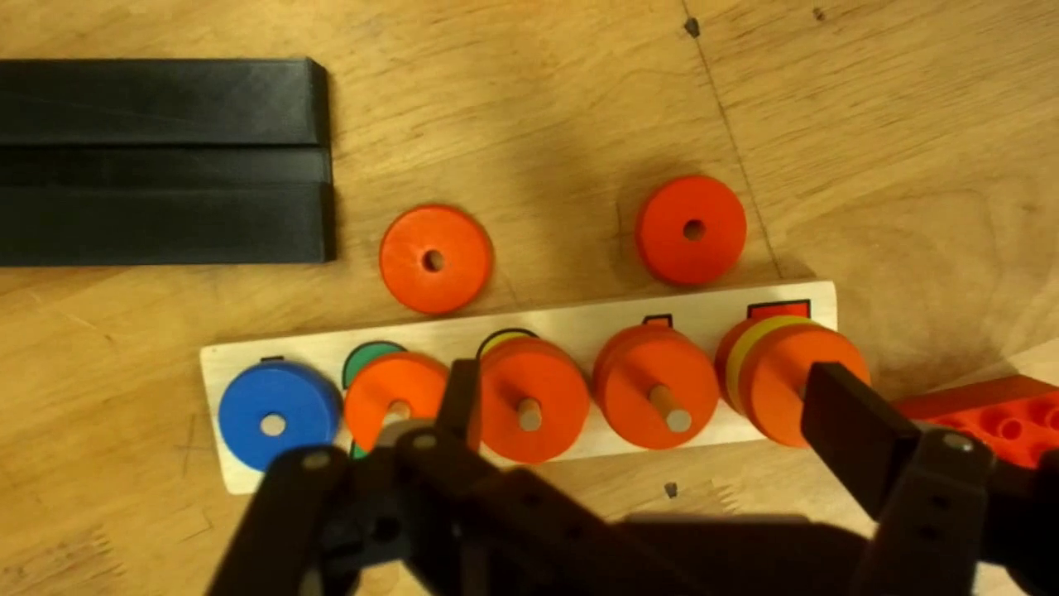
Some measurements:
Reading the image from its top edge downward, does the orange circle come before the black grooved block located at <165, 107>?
no
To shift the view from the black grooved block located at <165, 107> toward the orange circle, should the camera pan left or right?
right
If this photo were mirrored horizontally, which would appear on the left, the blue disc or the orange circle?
the orange circle
